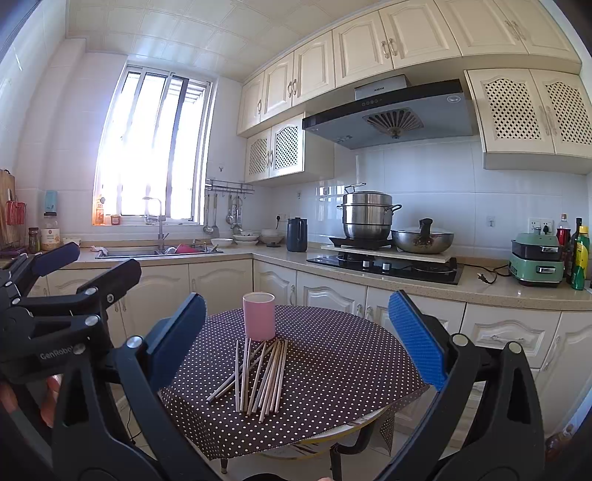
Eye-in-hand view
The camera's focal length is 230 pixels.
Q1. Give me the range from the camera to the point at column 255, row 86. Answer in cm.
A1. Roughly 172.7 cm from the viewpoint.

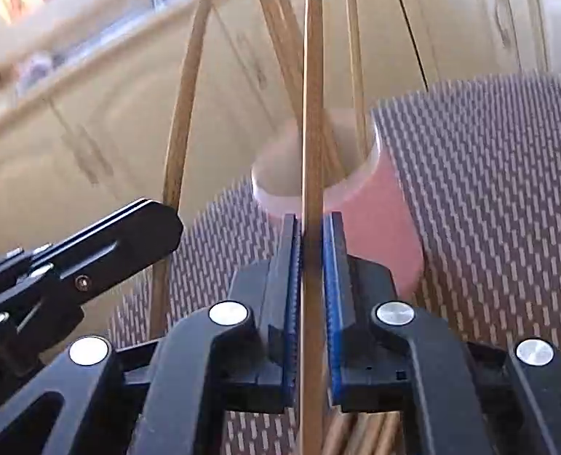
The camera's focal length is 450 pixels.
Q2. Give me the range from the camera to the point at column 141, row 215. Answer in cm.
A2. Roughly 14.3 cm from the viewpoint.

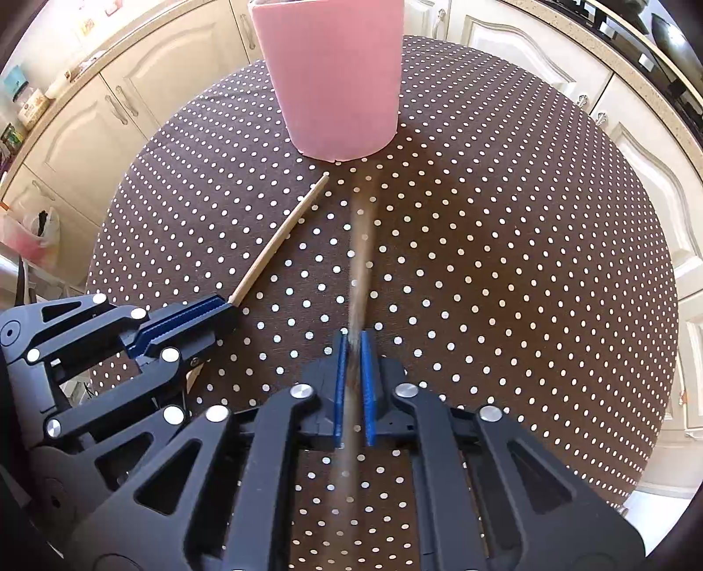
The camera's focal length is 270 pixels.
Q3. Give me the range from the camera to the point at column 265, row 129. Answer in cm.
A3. Roughly 18.5 cm from the viewpoint.

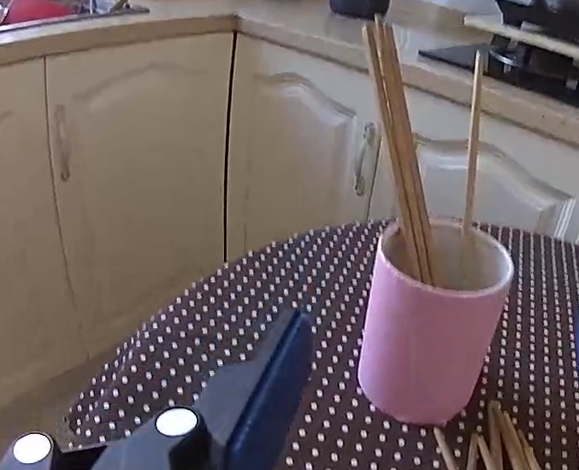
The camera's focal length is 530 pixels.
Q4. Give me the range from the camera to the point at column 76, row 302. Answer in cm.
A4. Roughly 103.9 cm from the viewpoint.

